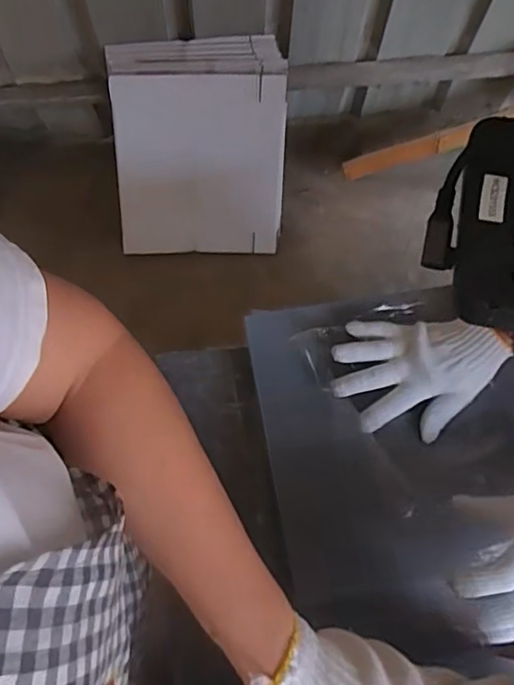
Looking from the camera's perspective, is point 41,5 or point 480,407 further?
point 41,5

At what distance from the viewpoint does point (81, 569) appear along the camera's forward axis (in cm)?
21.9

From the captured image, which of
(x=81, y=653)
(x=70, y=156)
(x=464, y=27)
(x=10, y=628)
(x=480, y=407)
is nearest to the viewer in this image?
(x=10, y=628)

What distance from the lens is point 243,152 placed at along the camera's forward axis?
3.955ft

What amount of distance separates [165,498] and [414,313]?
432mm

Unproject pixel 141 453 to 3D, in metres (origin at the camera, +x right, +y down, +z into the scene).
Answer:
(-0.065, 0.060, 0.327)

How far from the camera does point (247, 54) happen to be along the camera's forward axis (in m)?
1.201

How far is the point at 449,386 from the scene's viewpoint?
63.0 centimetres

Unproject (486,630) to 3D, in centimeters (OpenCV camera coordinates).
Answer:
(18.9, 23.5, 53.0)

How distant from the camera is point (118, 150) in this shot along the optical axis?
4.040 ft

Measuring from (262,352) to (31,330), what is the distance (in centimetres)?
42.6

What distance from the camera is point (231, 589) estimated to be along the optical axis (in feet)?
1.074

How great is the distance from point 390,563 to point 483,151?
0.432 meters

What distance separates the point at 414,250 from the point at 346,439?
0.921 metres

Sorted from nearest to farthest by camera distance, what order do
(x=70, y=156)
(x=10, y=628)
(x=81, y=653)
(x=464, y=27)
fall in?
(x=10, y=628) < (x=81, y=653) < (x=464, y=27) < (x=70, y=156)

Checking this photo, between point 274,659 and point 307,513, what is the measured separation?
322mm

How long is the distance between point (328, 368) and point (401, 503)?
0.499 feet

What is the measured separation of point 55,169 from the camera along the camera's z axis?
1438 millimetres

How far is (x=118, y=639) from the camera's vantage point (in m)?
0.273

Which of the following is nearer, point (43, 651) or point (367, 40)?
point (43, 651)

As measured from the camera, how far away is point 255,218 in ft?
4.336

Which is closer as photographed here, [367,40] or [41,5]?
[41,5]

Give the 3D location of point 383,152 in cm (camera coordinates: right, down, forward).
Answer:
(30.7, -46.8, 139.6)
